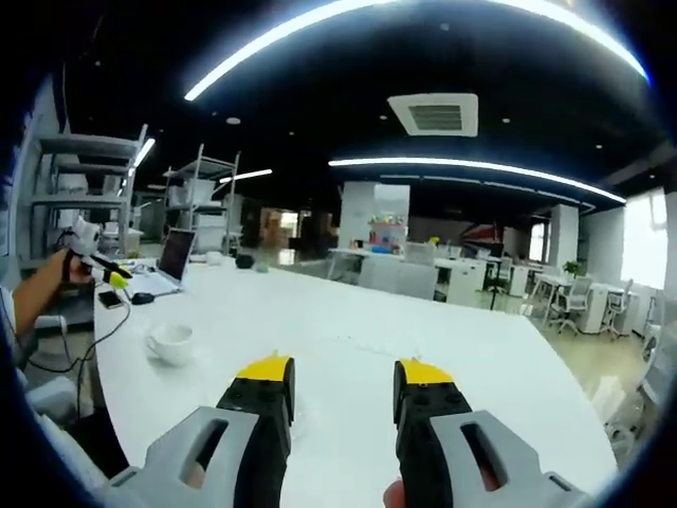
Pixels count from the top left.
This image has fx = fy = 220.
[request] Find the depth of the surface at (334, 158). Reply in plain English.
[reply] The range from the camera to the surface at (334, 158) is 422 centimetres.
[request] Depth reading at the surface at (217, 276)? Reply in plain English.
[reply] The distance between the lens and the surface at (217, 276) is 108 centimetres.
[request] Given the surface at (197, 195) and the surface at (450, 228), return the one closer to the camera. Reply in plain English.
[reply] Of the surface at (197, 195) and the surface at (450, 228), nearest the camera position is the surface at (197, 195).
[request] Estimate the distance between the camera and the surface at (214, 206). Reply in plain English.
[reply] The picture puts the surface at (214, 206) at a depth of 240 centimetres.
[request] Depth to the surface at (284, 280), please. Reply in plain English.
[reply] Seen from the camera, the surface at (284, 280) lies at a depth of 116 centimetres.
[request] What's the length of the vector from the surface at (214, 206) to the surface at (334, 158)? Reply in plain English.
[reply] Straight-line distance, the surface at (214, 206) to the surface at (334, 158): 268 centimetres.
[request] 51 centimetres — is the surface at (361, 383) closer than that to the camera? True or false?
[reply] true
